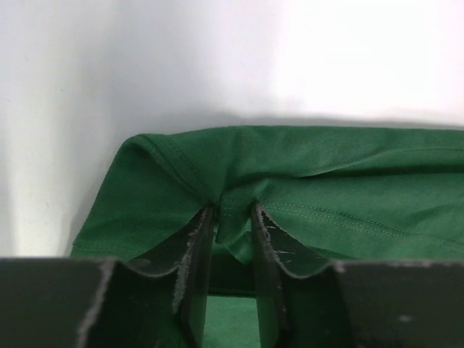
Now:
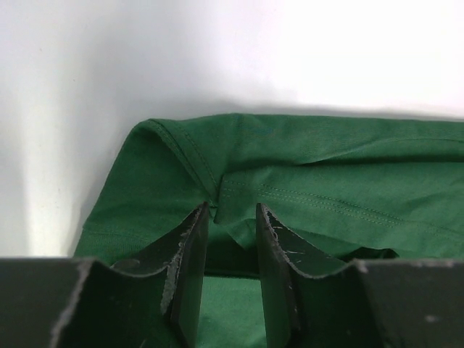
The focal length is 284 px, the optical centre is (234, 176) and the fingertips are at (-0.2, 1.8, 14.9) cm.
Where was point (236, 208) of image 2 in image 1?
[235, 224]
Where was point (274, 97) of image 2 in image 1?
[275, 107]
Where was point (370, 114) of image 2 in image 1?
[374, 123]
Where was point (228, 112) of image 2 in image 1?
[224, 125]
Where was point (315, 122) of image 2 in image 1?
[317, 133]
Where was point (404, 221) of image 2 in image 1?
[409, 234]
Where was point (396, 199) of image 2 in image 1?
[400, 211]
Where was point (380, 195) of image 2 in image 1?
[384, 207]
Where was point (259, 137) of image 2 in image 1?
[257, 150]
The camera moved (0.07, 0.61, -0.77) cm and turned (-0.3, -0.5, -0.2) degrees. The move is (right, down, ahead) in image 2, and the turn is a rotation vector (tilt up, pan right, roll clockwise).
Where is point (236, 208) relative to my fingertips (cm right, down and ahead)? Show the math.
Same point in image 1: (235, 224)
Lens distortion: small
Corrected for the turn = (235, 224) rotated by (0.3, 0.5, 0.2) degrees = (237, 222)
Disparity in y = 222 - 208 = 14 px
Pixels from centre = 222 - 176 = 46 px
Depth = (focal length · move down - pixels from centre · move ahead) / disparity = (284 · 0.61 - 46 · (-0.77)) / 14 = (173.24 - (-35.42)) / 14 = 208.66 / 14 = 14.9 cm
Right of the camera = (x - centre x) · depth / focal length = (236 - 234) · 14.9 / 284 = 0.1 cm
Down from the camera = (y - centre y) · depth / focal length = (208 - 176) · 14.9 / 284 = 1.7 cm
Offset = (right, down, depth) - fingertips = (0.1, 1.7, 14.9) - (-0.2, 1.8, 14.9) = (0.3, -0.1, 0.0) cm
Would closing now pinch that exact spot? yes
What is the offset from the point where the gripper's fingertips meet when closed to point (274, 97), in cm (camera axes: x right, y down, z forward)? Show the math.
Same point in image 1: (275, 107)
Lens distortion: small
Corrected for the turn = (275, 107) rotated by (0.3, 0.5, 0.2) degrees = (278, 105)
Disparity in y = 105 - 97 = 8 px, too small to triangulate
Estimated depth ≈ 14.3 cm
Right of the camera = (x - centre x) · depth / focal length = (274 - 234) · 14.3 / 284 = 2.0 cm
Down from the camera = (y - centre y) · depth / focal length = (97 - 176) · 14.3 / 284 = -4.0 cm
Offset = (right, down, depth) - fingertips = (2.0, -4.0, 14.3) - (-0.2, 1.8, 14.9) = (2.2, -5.8, -0.6) cm
Would closing now pinch that exact spot? no
